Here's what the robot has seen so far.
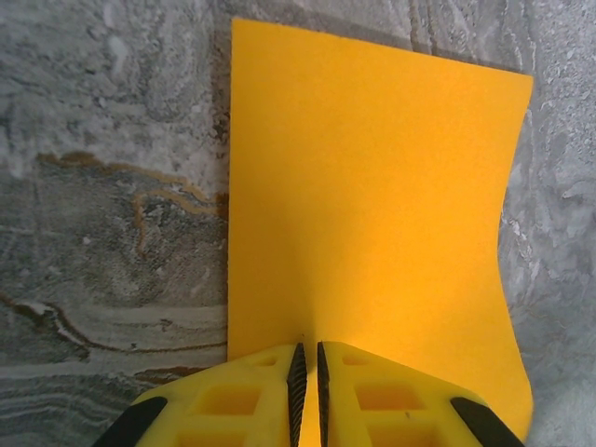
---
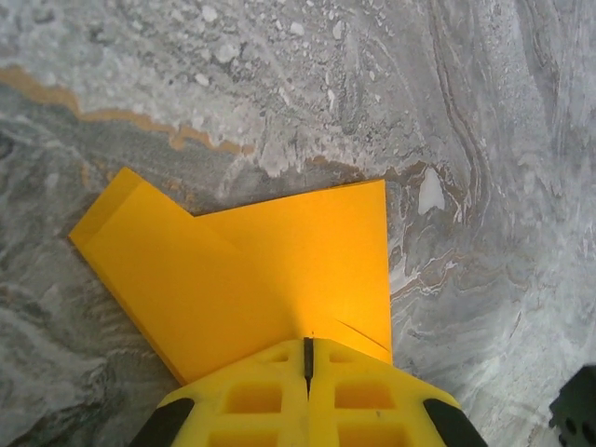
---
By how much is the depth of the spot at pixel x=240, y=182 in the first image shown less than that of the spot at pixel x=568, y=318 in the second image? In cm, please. 29 centimetres.
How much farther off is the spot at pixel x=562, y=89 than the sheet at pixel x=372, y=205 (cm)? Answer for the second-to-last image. Approx. 4 centimetres.
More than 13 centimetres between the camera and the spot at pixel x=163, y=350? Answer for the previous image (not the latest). No.
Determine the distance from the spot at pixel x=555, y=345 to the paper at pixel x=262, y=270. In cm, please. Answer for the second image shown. Approx. 35 centimetres.
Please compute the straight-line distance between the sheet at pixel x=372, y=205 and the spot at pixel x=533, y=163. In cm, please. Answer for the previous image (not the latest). Approx. 8 centimetres.
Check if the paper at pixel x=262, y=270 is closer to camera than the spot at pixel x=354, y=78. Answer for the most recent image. Yes.
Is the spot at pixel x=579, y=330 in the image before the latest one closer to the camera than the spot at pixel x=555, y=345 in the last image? Yes.
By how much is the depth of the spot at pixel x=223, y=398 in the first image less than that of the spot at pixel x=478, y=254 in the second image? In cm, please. 11 centimetres.
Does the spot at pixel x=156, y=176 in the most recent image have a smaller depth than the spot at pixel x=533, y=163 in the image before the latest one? Yes.
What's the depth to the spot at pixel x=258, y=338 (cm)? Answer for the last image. Approx. 8 centimetres.
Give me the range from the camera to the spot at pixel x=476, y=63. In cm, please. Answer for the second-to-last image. Approx. 10 centimetres.
